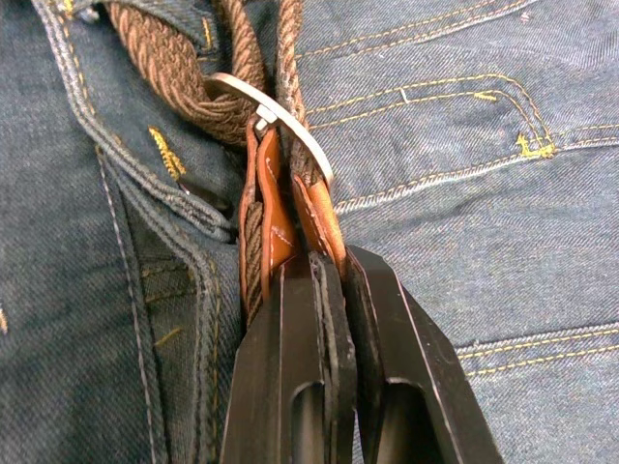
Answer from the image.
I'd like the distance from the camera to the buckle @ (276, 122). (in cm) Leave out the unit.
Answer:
9.5
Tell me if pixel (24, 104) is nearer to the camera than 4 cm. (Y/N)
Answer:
N.
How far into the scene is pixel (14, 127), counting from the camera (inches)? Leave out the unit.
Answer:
4.2
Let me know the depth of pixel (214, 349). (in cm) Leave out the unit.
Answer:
7.9
